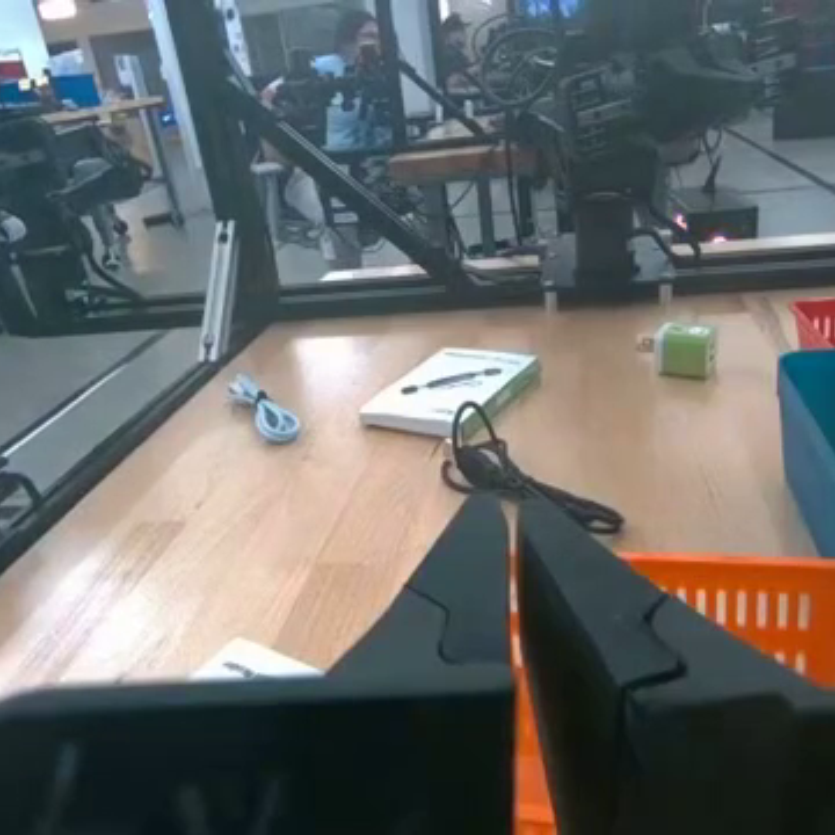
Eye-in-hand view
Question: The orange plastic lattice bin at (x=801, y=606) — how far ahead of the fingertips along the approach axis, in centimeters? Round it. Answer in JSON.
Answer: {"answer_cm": 13}

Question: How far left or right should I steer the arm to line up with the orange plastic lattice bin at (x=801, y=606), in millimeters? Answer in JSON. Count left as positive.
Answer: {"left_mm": -108}

